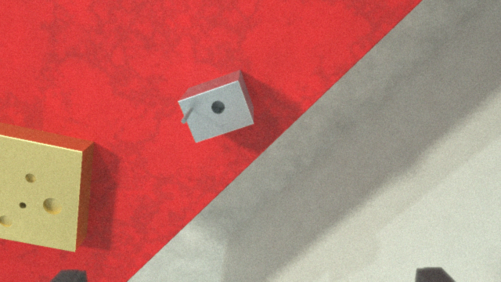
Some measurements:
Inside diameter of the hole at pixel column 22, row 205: 8 mm
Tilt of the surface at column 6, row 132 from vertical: 2°
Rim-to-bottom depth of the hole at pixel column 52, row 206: 7 mm
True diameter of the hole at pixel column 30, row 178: 12 mm
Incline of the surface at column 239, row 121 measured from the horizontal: 0°
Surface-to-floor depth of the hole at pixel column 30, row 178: 5 mm
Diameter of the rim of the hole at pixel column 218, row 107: 13 mm
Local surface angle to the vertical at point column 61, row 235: 90°
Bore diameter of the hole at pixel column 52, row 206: 22 mm
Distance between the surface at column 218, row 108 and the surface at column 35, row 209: 250 mm
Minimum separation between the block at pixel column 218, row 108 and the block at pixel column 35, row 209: 130 mm
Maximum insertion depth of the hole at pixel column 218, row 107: 24 mm
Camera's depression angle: 70°
